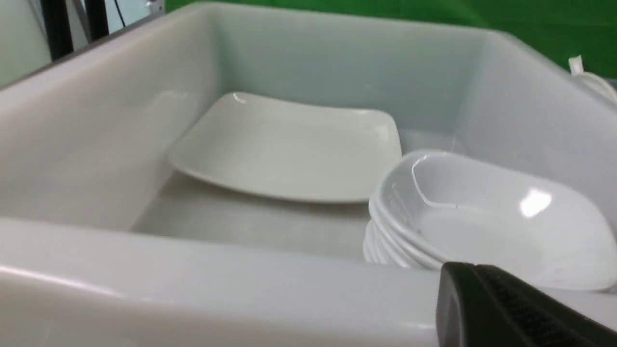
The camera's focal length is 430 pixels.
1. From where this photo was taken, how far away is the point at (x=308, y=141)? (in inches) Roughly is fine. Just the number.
22
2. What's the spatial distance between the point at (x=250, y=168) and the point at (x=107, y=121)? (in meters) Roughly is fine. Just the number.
0.17
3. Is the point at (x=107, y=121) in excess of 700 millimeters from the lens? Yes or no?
no
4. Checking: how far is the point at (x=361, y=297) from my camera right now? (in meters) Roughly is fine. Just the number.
0.14
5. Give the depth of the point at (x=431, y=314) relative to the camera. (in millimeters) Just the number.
135
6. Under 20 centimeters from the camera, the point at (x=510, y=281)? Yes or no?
yes
